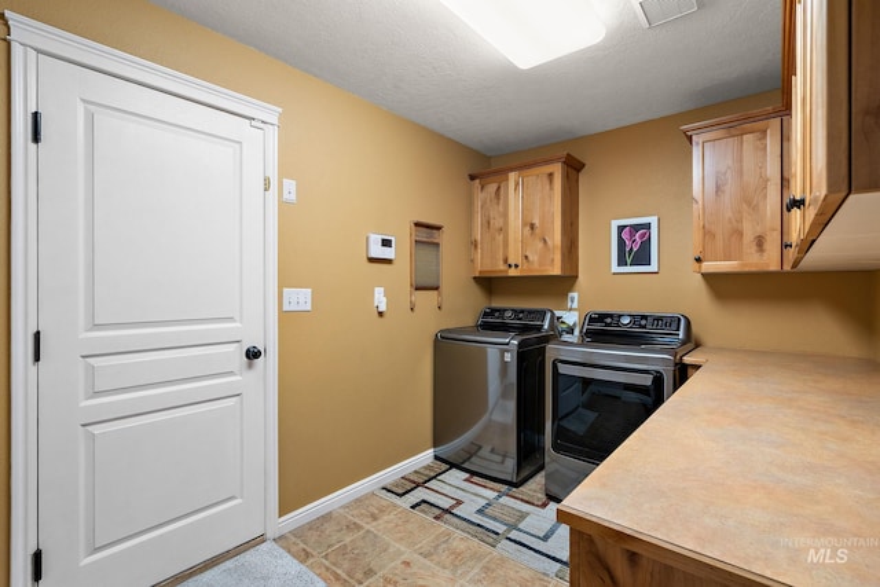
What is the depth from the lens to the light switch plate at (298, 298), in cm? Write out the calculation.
Edge pixels: (282, 299), (312, 299)
True size across the line of sight ≈ 15.8 cm
Size in pixels = 312 - 282 = 30 px
Focal length ≈ 420 px
Distance = focal length * true size / size in pixels = 420 * 15.8 / 30 = 221.2 cm
